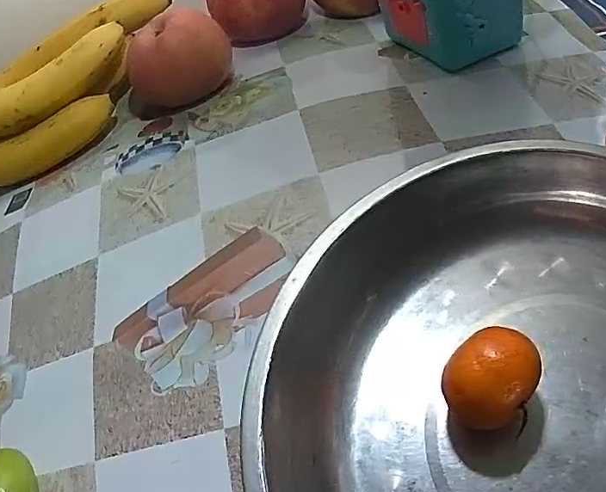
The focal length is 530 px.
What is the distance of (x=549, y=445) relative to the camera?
0.168 metres

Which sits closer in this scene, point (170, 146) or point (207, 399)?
point (207, 399)

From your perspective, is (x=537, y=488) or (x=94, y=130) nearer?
(x=537, y=488)

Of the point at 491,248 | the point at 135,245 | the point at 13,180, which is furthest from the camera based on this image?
the point at 13,180

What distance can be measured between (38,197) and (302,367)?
0.829 feet

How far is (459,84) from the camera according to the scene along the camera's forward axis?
0.980ft

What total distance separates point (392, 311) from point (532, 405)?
6.9 centimetres

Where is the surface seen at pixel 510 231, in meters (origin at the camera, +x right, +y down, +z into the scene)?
(0.090, -0.010, 0.220)

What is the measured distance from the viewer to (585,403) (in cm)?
17.3

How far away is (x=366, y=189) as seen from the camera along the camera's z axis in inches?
10.26

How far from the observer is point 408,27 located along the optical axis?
0.309 meters

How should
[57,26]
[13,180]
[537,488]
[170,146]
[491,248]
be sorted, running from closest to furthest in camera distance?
[537,488] < [491,248] < [170,146] < [13,180] < [57,26]

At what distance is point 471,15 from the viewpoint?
0.277 m

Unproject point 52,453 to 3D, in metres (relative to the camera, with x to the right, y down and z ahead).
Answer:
(-0.122, 0.095, 0.220)

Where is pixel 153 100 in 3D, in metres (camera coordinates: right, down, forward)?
(-0.099, -0.104, 0.346)

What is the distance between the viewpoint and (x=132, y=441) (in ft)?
0.697

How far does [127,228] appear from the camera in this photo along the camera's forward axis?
29.3 centimetres

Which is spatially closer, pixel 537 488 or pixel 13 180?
pixel 537 488

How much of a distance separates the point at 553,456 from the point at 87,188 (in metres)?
0.305

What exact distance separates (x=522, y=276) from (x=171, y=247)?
0.174 m

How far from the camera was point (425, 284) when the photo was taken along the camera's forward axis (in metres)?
0.219

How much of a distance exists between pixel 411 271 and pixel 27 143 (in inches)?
11.38

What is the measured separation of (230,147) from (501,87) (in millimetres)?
163
